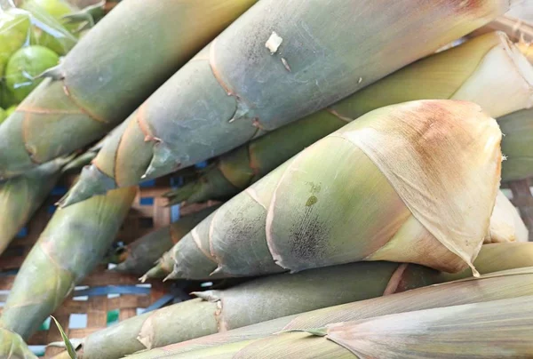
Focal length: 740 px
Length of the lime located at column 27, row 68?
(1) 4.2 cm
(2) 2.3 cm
1
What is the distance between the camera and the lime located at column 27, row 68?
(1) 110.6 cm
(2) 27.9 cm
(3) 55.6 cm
3
